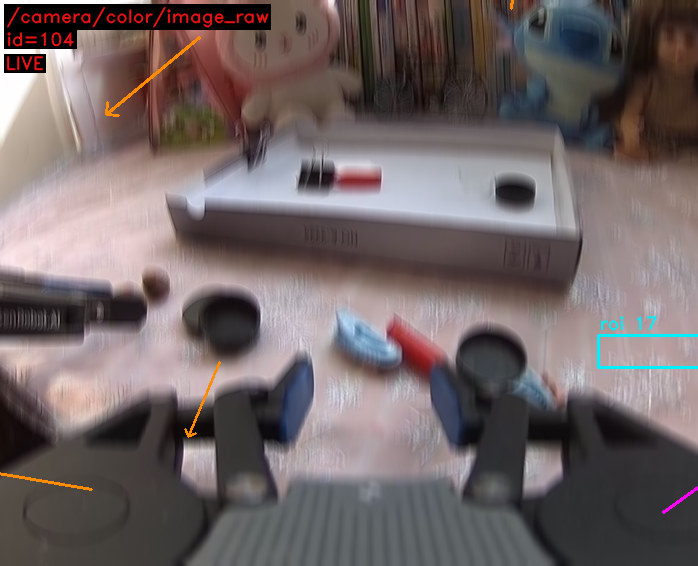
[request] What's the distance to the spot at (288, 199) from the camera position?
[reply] 14.2 inches
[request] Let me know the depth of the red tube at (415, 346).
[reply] 7.4 inches
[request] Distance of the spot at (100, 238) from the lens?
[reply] 13.8 inches
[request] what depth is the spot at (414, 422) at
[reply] 6.6 inches
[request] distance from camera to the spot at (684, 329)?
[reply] 7.1 inches
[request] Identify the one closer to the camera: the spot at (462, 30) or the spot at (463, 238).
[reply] the spot at (463, 238)
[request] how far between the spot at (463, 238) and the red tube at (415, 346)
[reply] 3.0 inches
